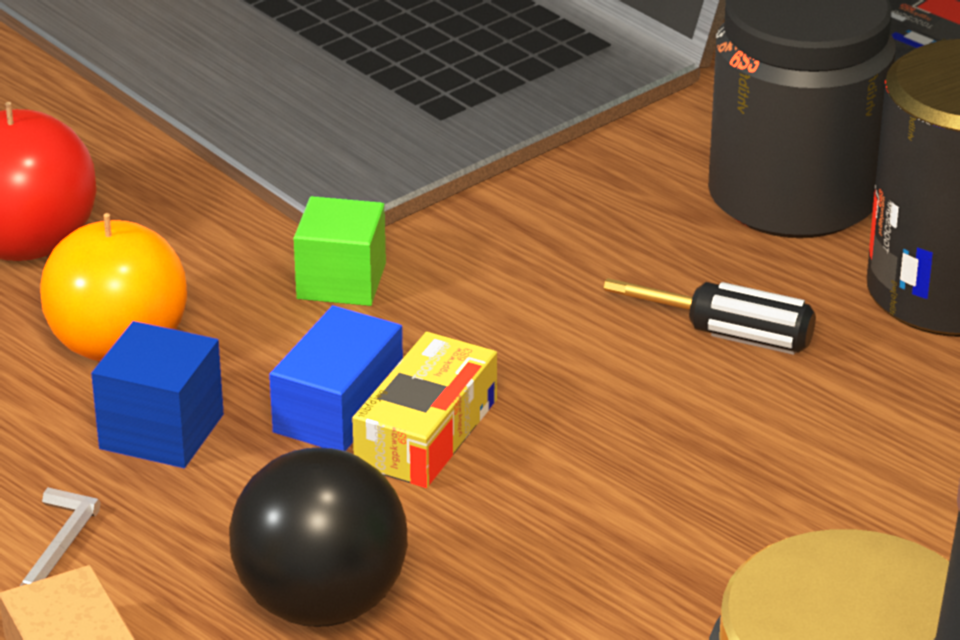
[INFO] the hex key at pixel [67, 532] camera depth: 106.6 cm
[INFO] the box at pixel [426, 408] depth (from camera): 109.8 cm
[INFO] the block at pixel [332, 376] depth: 110.7 cm
[INFO] the spot at pixel [707, 8] distance from lens: 134.5 cm
[INFO] the spot at pixel [318, 295] depth from viewpoint: 120.2 cm
